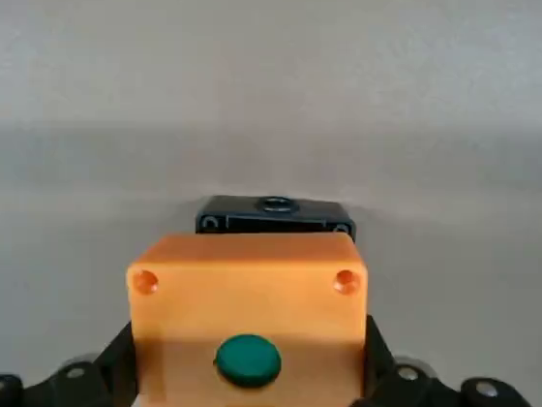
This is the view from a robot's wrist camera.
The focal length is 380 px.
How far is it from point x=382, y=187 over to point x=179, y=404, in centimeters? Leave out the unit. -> 13.1
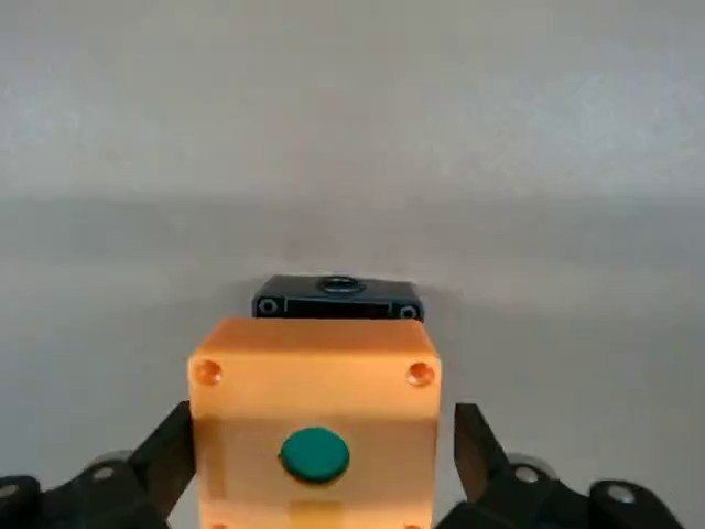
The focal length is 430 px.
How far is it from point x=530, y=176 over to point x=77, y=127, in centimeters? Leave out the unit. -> 20.4
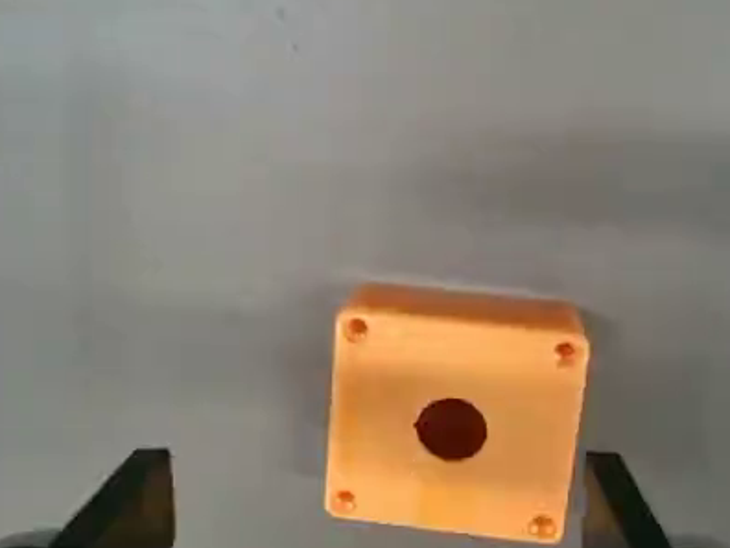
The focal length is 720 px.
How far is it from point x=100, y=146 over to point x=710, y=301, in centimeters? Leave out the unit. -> 21.6
